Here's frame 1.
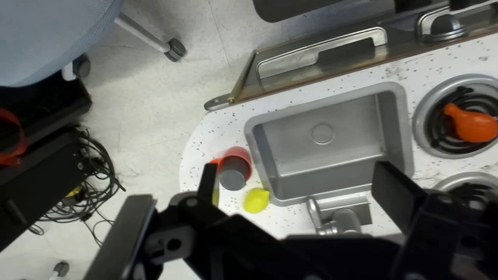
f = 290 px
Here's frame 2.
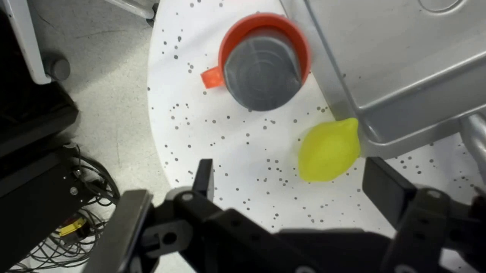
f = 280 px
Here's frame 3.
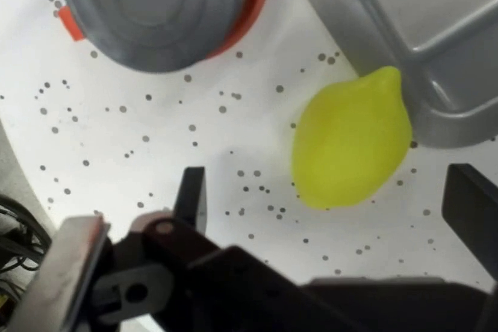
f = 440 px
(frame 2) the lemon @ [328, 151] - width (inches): 1.8
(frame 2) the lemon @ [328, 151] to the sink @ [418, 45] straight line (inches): 5.5
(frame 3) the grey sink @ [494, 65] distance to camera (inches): 6.8
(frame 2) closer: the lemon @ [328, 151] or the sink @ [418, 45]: lemon
